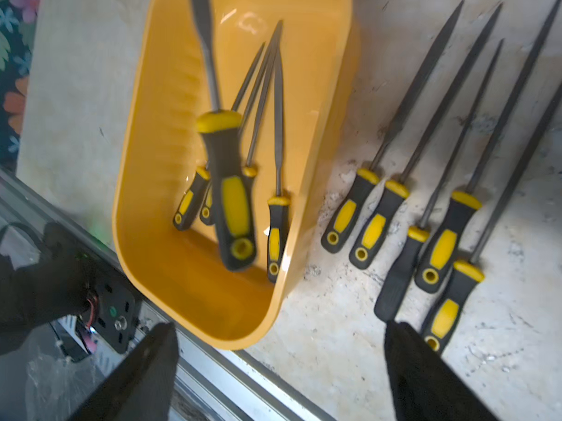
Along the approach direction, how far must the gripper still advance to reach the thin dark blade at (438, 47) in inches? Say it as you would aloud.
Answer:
six inches
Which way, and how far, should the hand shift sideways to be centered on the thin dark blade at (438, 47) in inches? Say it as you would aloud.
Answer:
four inches to the right
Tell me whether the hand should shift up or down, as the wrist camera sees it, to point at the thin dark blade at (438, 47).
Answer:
up
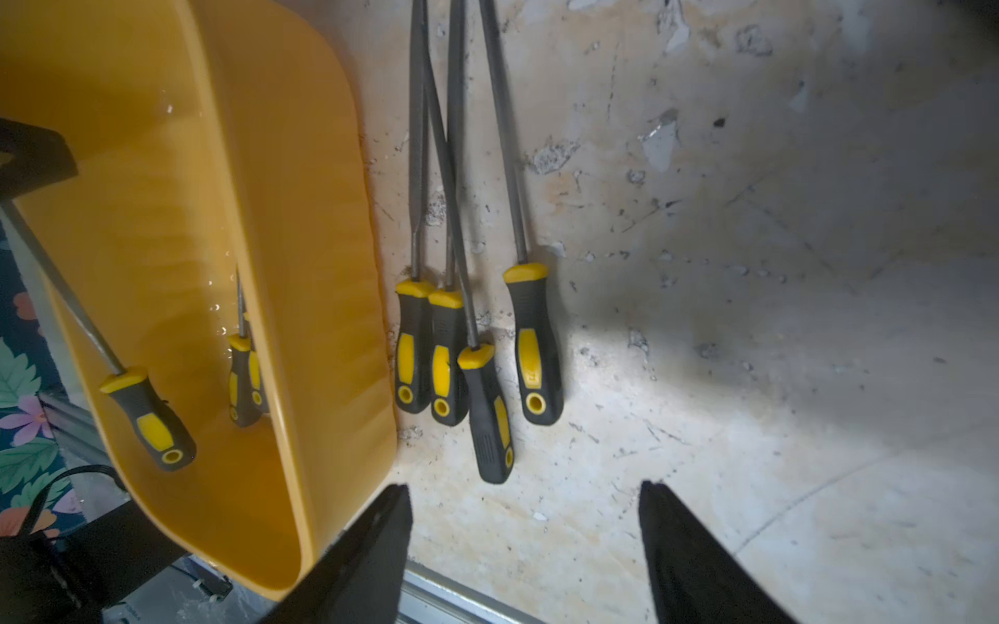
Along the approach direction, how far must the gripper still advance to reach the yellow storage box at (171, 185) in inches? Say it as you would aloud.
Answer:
six inches
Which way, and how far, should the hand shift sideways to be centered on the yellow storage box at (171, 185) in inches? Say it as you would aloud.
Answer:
eight inches to the left
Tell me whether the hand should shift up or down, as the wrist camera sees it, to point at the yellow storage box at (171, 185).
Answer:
up
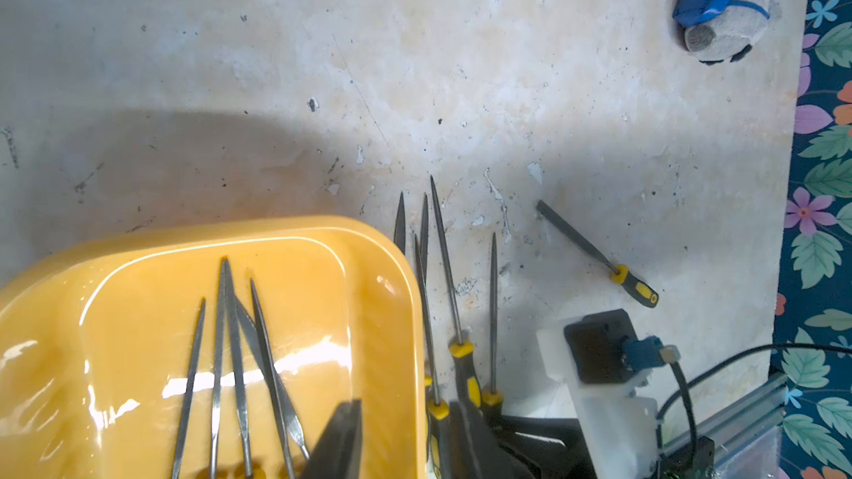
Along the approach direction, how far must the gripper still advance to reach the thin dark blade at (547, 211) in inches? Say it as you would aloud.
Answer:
eight inches
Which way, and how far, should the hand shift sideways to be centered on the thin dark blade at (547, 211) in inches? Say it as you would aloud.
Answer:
four inches to the right
